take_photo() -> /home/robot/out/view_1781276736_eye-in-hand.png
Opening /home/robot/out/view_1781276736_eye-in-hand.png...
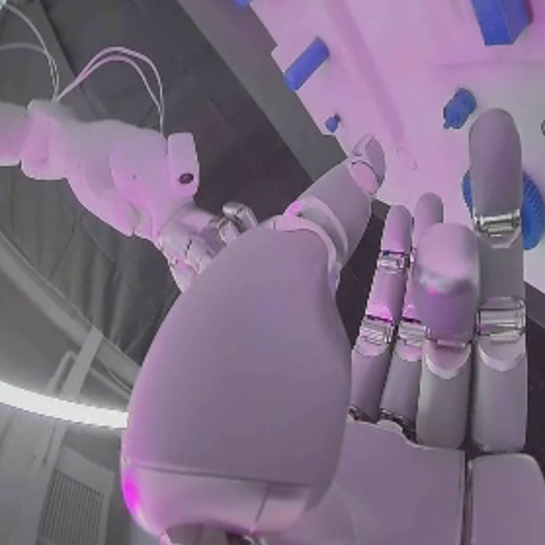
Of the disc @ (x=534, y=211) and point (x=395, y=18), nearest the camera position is the disc @ (x=534, y=211).
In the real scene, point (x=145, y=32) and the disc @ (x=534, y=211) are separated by 1473 millimetres, point to point.
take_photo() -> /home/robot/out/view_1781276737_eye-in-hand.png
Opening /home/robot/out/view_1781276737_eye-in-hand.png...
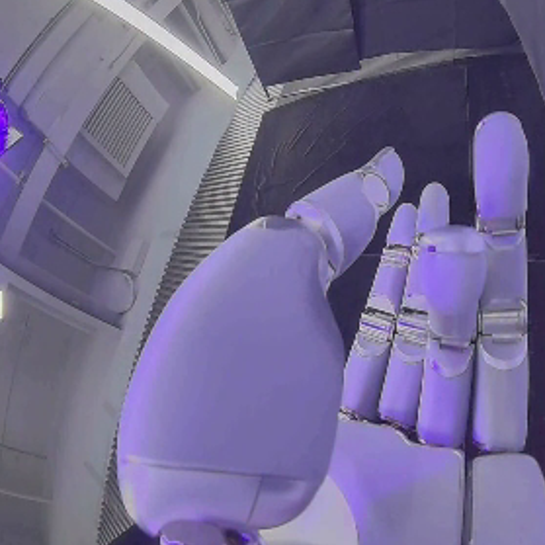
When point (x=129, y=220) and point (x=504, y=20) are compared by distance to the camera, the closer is point (x=504, y=20).
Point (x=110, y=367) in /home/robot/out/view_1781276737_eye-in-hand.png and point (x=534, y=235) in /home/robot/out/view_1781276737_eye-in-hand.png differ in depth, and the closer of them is point (x=534, y=235) in /home/robot/out/view_1781276737_eye-in-hand.png.
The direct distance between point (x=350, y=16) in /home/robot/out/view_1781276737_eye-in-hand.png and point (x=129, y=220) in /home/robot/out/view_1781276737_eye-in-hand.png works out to 1507 millimetres.
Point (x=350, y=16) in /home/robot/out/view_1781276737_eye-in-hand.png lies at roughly 945 millimetres from the camera.
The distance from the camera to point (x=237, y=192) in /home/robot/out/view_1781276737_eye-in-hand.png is 1203 millimetres.
